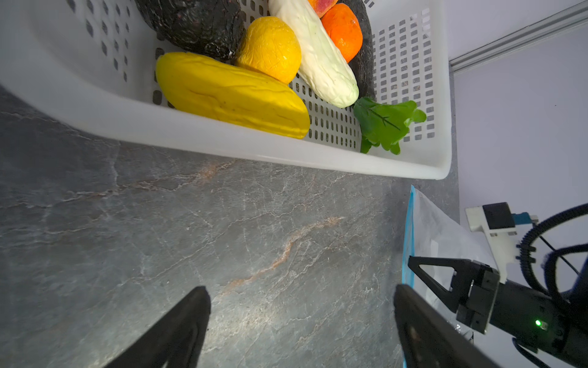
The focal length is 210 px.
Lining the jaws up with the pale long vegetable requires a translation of 3.2 cm to the right and 8.7 cm up.
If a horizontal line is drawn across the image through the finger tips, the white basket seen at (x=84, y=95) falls above it.
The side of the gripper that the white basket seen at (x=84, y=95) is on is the left.
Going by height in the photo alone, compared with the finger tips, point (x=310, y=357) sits lower.
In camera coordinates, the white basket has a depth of 6.3 cm.
